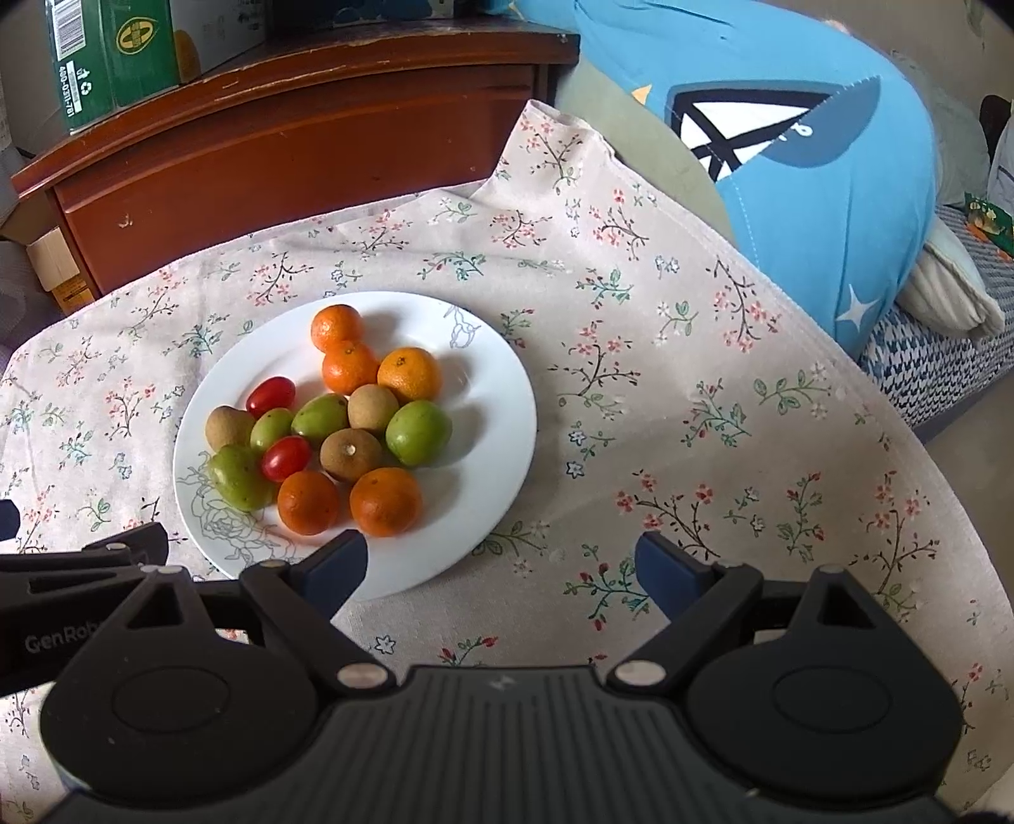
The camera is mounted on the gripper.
(1) Horizontally in the photo, is the path from the cherry tomato at pixel 290,453 to the white plate at pixel 469,490 to the right or to the left?
Solution: Right.
(2) Would you say the brown kiwi-like fruit at pixel 350,453 is narrower than 4 cm?
Solution: Yep.
(3) The red tomato at pixel 276,393 doesn't move. Which way, right or left, does the white plate at pixel 469,490 need to travel in the image to reach it?
Solution: Left.
(4) left or right: which way should the brown kiwi-like fruit at pixel 350,453 move to be centred horizontally in the shot?
Solution: Right.
